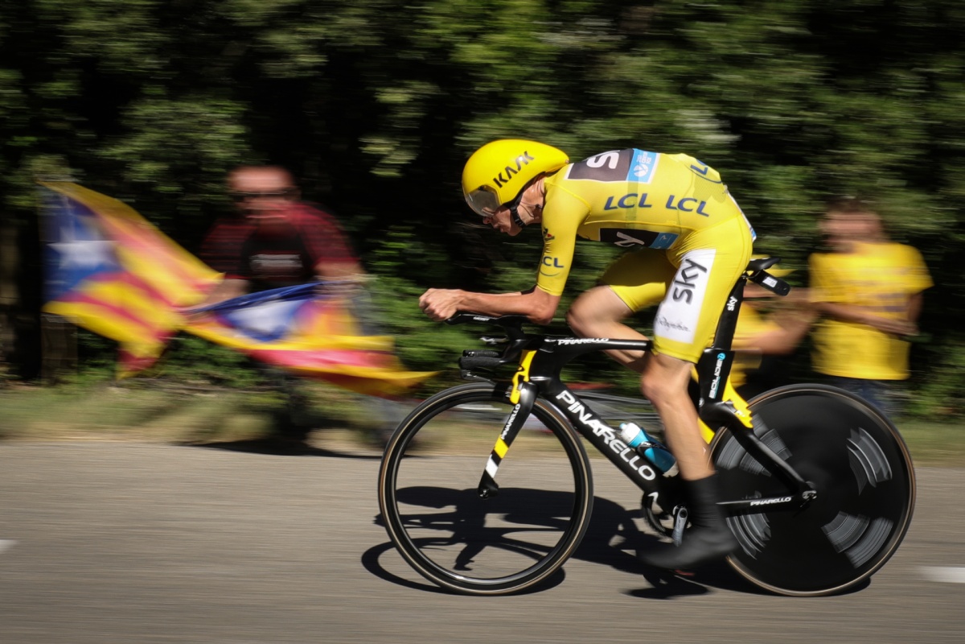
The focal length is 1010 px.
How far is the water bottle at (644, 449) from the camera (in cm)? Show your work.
Edges: (620, 424), (677, 471)
Real size ≈ 30.4 cm
Apparent size = √((677 − 620)² + (471 − 424)²) = 74 px
Distance = focal length × real size / apparent size = 1010 × 30.4 / 74 = 414.9 cm
